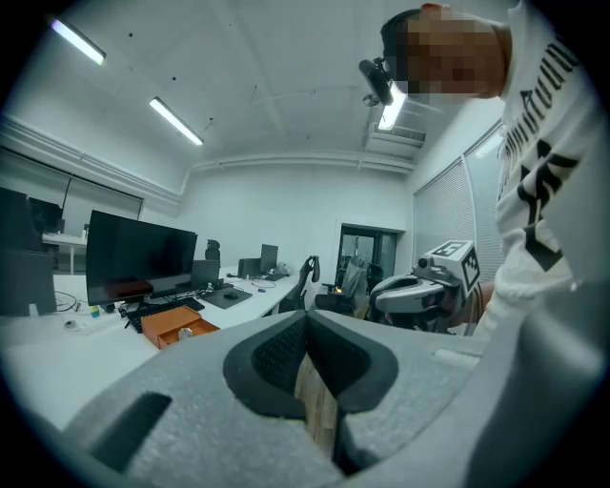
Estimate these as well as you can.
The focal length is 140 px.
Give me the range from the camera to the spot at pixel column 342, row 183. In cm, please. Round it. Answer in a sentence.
Measured from the camera, the spot at pixel column 342, row 183 is 260 cm away.
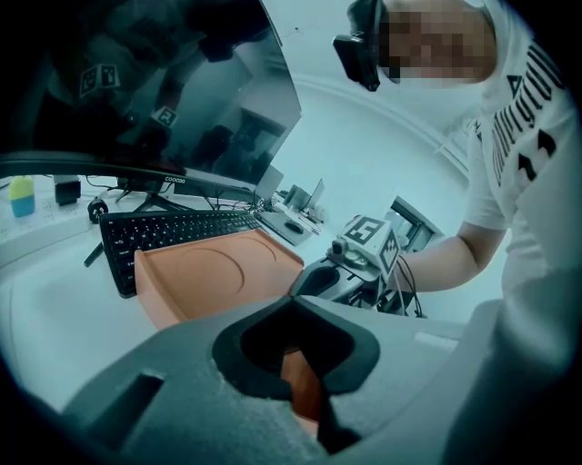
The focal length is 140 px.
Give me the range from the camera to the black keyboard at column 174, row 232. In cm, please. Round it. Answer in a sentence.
Measured from the camera, the black keyboard at column 174, row 232 is 21 cm away.
